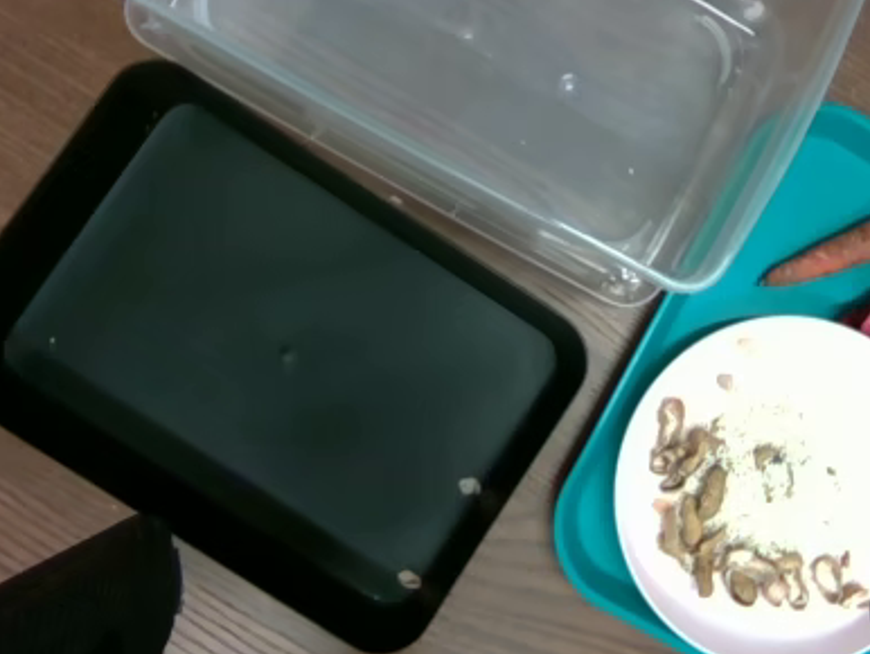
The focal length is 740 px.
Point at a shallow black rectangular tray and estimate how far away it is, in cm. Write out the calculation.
Pixel: (215, 328)
Edge pixels: (26, 205), (499, 507)
Size in the image = √((499 - 26)² + (507 - 205)²) = 561 px
Physical size ≈ 27.8 cm
Distance = focal length × physical size / size in the image = 740 × 27.8 / 561 = 36.7 cm
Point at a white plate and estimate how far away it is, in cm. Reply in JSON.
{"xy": [801, 361], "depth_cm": 40.0}
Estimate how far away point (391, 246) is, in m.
0.391
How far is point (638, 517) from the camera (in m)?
0.390
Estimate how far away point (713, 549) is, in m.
0.389
